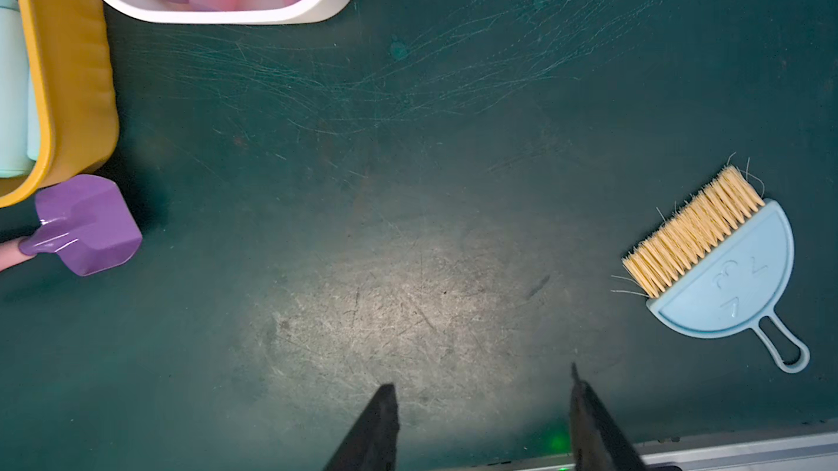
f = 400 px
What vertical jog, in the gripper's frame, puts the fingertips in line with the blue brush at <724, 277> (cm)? The TCP, moving up or down in gripper coordinates to center on the blue brush at <724, 277>, needs to go 11.1cm down.
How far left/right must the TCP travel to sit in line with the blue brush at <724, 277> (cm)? 19.4cm to the right to line up with the blue brush at <724, 277>.
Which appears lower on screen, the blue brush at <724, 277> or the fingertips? In the image, the fingertips appear lower than the blue brush at <724, 277>.
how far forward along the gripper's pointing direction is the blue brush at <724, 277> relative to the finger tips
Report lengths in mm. About 190mm.
